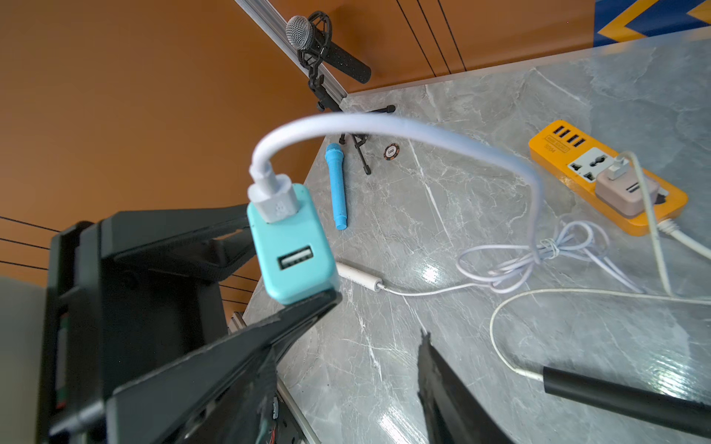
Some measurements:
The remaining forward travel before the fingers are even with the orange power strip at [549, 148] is 28.1 cm.
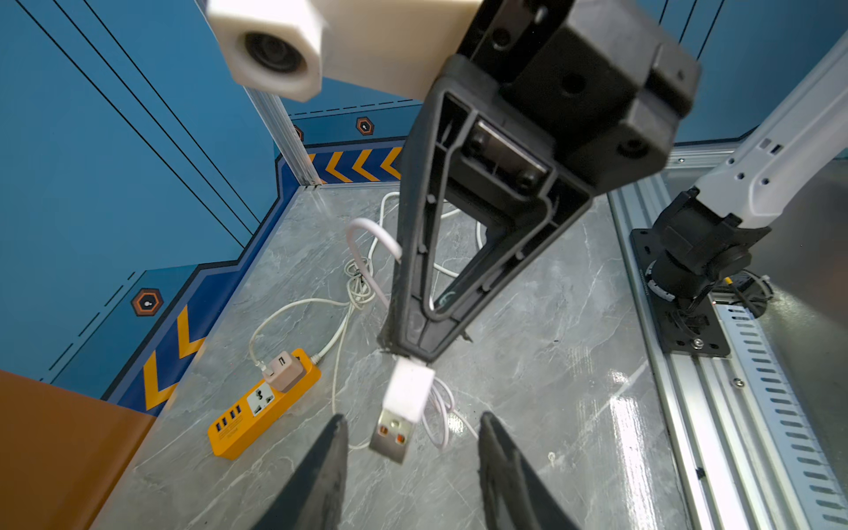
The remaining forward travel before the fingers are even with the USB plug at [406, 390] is 0.7 cm.
